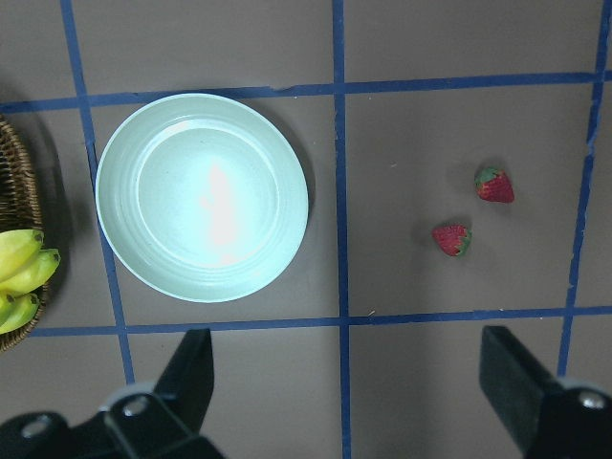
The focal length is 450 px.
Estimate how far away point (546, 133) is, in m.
0.424
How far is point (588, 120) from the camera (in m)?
0.420
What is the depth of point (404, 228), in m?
0.449
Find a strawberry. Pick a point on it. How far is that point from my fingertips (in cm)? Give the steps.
Where the fingertips would meet: pixel (346, 336), depth ≈ 15.9 cm
Strawberry: pixel (493, 186), depth ≈ 40.9 cm
Ahead = object depth − fingertip depth = 40.9 − 15.9 = 25.0 cm
Right of the fingertips ≈ 15.3 cm
Down from the fingertips ≈ -7.6 cm
Straight-line distance = √(ahead² + right² + down²) = √(25.0² + 15.3² + (-7.6)²) = 30.3 cm
